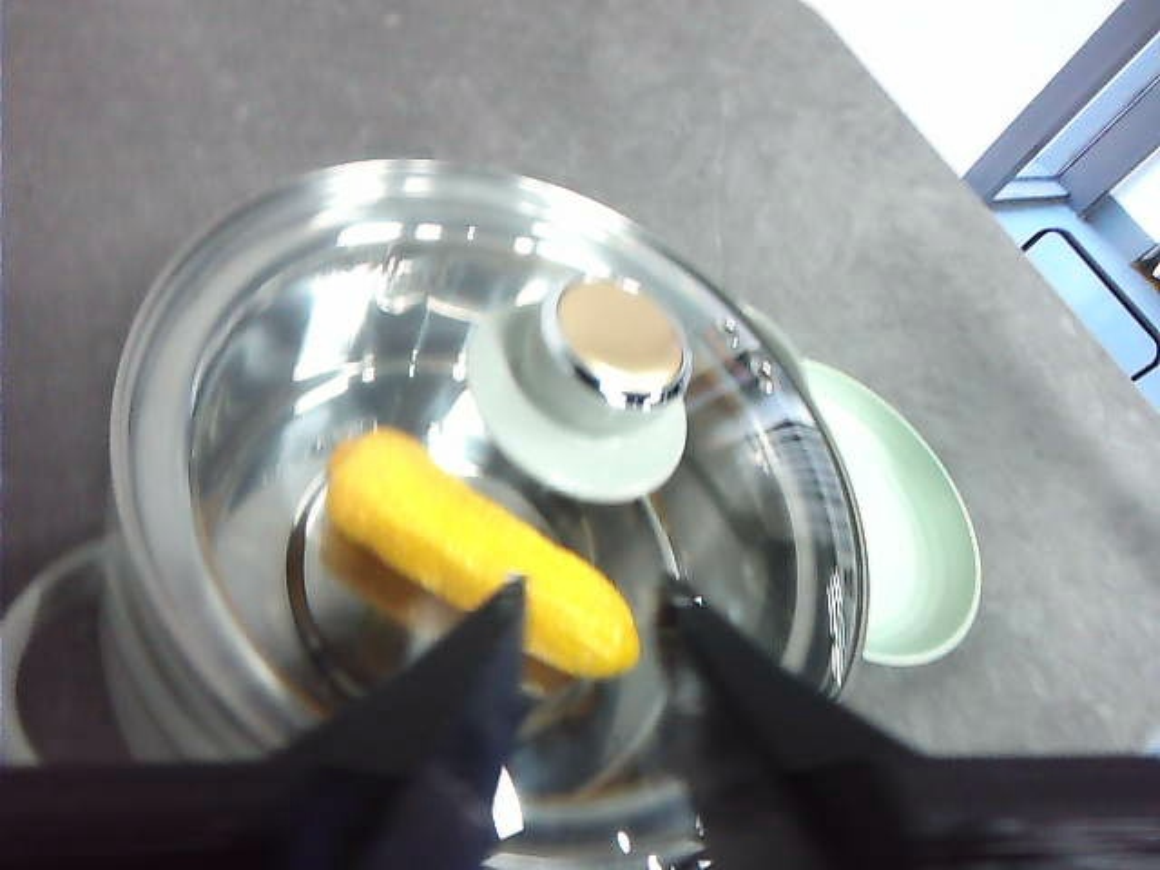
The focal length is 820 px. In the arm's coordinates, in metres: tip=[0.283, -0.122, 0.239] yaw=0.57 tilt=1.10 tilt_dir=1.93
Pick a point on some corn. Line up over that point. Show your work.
Corn: pixel (473, 550)
Going straight down, the gripper lands: below the image
Error right in the image: about 0.009 m
Error up in the image: about 0.093 m
Image right, in the arm's axes = (cos(yaw), sin(yaw)) = (cos(0.57), sin(0.57)) = (0.842, 0.540)
Image up, in the arm's axes = (-sin(yaw), cos(yaw)) = (-0.540, 0.842)
Move = error right * image right + error up * image up = 0.009 * (0.842, 0.540) + 0.093 * (-0.540, 0.842) = (-0.043, 0.083) m
Goal = tip + move = (0.283, -0.122) + (-0.043, 0.083) = (0.240, -0.039) m
Distance to move = sqrt((-0.043)^2 + 0.083^2) = 0.093 m
Lined up before the move (within 0.02 m)? 0.093 >= 0.02, so no
